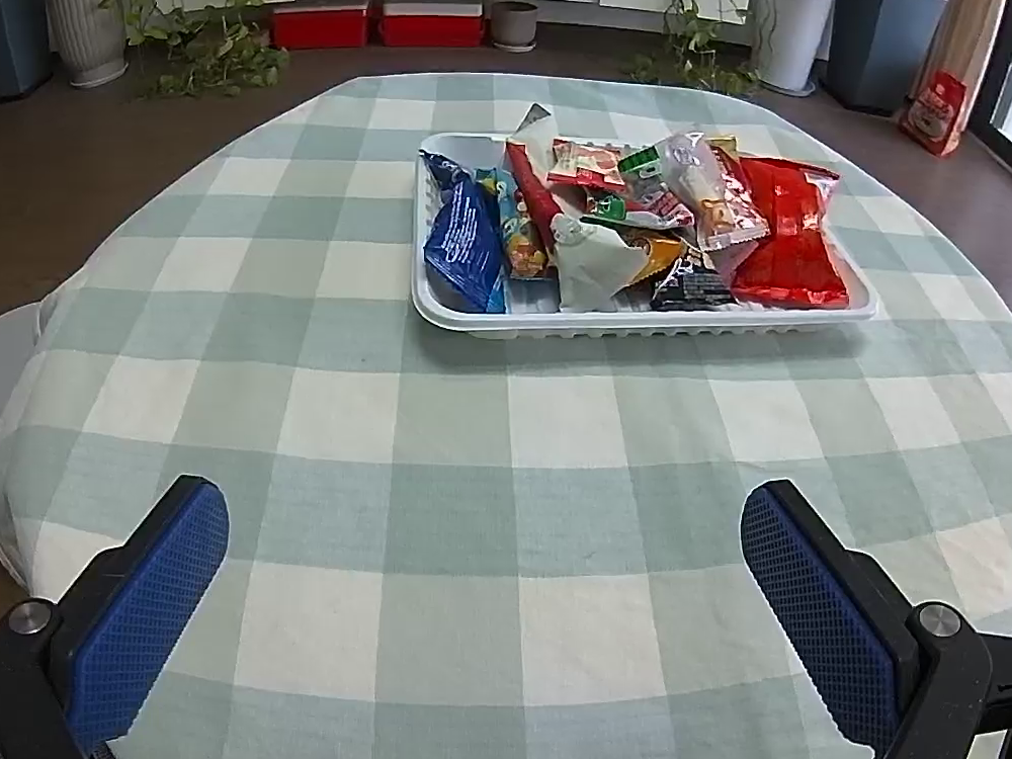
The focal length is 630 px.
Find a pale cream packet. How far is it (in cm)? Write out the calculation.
Location: (590, 267)
Endpoints: (556, 264), (646, 256)
Span in the image = sqrt((646 - 556)^2 + (264 - 256)^2) = 90 px
Actual span: about 4.7 cm
Distance from the camera = focal length * actual span / span in the image = 630 * 4.7 / 90 = 32.9 cm
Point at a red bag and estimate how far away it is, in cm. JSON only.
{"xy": [792, 240], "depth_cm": 36.0}
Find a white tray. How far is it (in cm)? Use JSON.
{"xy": [644, 320], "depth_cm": 30.9}
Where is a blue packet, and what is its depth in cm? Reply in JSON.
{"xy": [469, 240], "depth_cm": 34.4}
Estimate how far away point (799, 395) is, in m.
0.31
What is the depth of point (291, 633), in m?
0.21
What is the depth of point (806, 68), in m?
1.91
